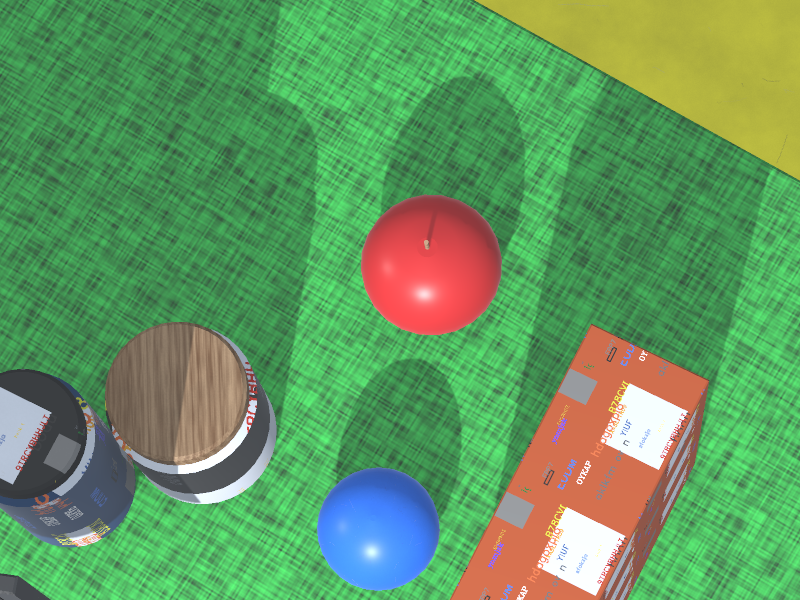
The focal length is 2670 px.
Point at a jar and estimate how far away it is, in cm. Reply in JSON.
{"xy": [190, 412], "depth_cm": 139.7}
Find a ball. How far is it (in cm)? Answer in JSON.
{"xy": [378, 529], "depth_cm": 142.2}
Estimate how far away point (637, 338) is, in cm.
150.6
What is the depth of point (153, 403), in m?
1.40
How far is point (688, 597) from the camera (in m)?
1.47
